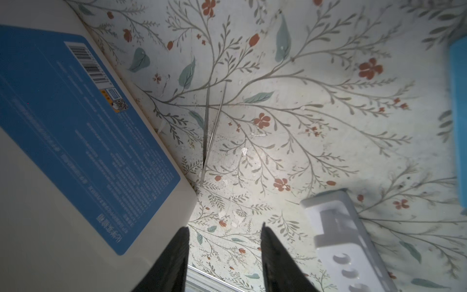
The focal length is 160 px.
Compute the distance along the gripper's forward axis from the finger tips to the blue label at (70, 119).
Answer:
5.7 centimeters
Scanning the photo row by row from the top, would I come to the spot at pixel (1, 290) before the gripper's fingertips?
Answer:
no
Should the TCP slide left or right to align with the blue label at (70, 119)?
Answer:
left
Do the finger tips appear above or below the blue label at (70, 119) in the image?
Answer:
below
